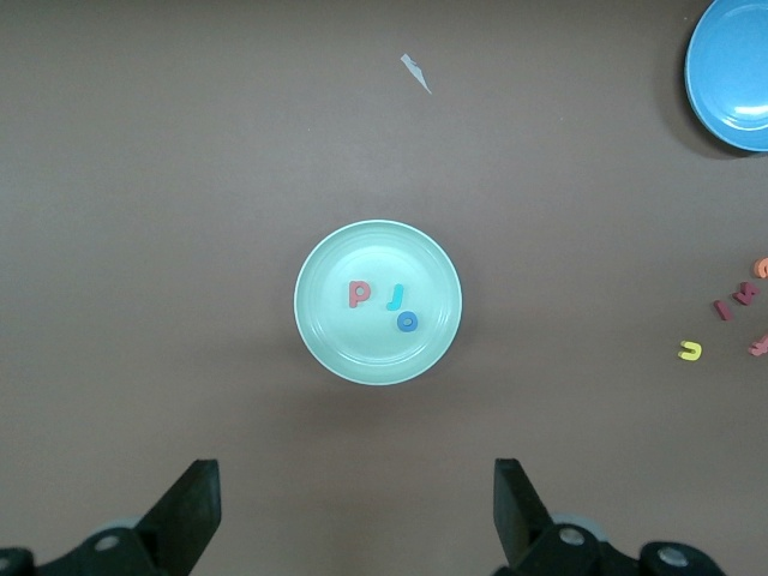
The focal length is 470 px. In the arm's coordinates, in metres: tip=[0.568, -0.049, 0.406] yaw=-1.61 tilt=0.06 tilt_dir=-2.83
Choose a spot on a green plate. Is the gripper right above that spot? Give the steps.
Green plate: pixel (377, 299)
Going straight down, the gripper lands at: (372, 296)
Error right in the picture ≈ 0.006 m
Error up in the picture ≈ -0.004 m
Picture right, in the arm's axes = (cos(yaw), sin(yaw)) = (cos(-1.61), sin(-1.61)) = (-0.039, -0.999)
Picture up, in the arm's axes = (-sin(yaw), cos(yaw)) = (0.999, -0.039)
Move = error right × picture right + error up × picture up = 0.006 × (-0.039, -0.999) + (-0.004) × (0.999, -0.039) = (-0.004, -0.006) m
Target = tip + move = (0.568, -0.049) + (-0.004, -0.006) = (0.564, -0.055) m
Length of the move = √((-0.004)² + (-0.006)²) = 0.007 m
Lined up (within 0.02 m)? 0.007 < 0.02, so yes
